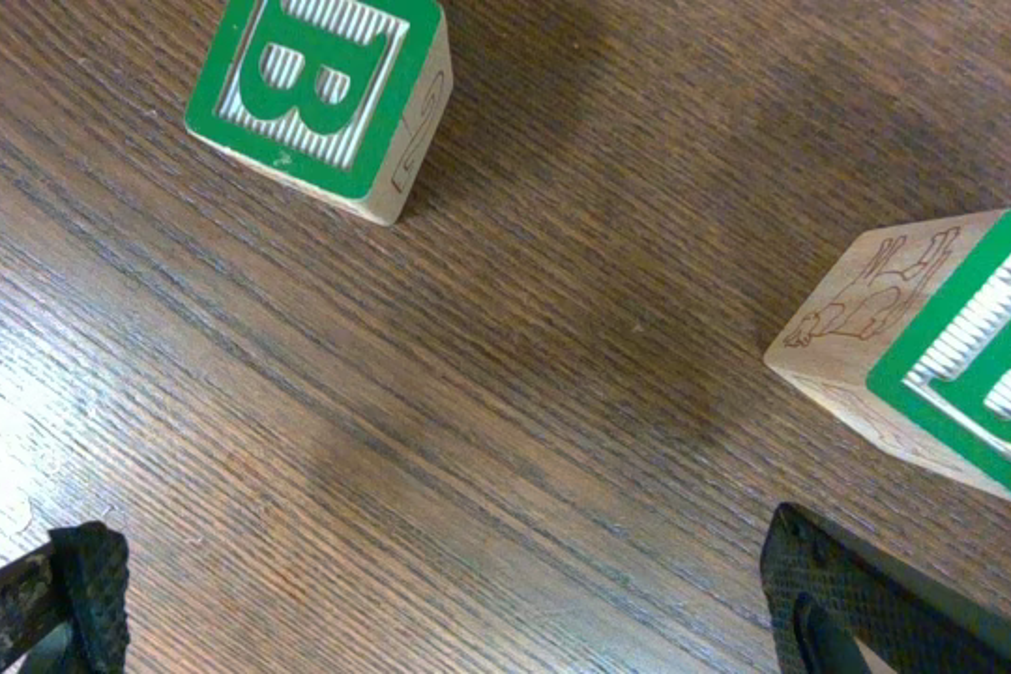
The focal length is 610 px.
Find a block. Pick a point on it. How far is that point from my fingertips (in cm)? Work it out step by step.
Where the fingertips would meet: pixel (420, 553), depth ~ 9.5 cm
Block: pixel (326, 81), depth ~ 9.2 cm
Forward = object depth - fingertip depth = 9.2 - 9.5 = -0.3 cm
Right of the fingertips ~ -1.4 cm
Down from the fingertips ~ -7.3 cm
Total distance = sqrt(forward**2 + right**2 + down**2) = sqrt((-0.3)**2 + (-1.4)**2 + (-7.3)**2) = 7.4 cm
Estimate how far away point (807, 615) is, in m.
0.073
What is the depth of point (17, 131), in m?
0.127
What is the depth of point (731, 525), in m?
0.118
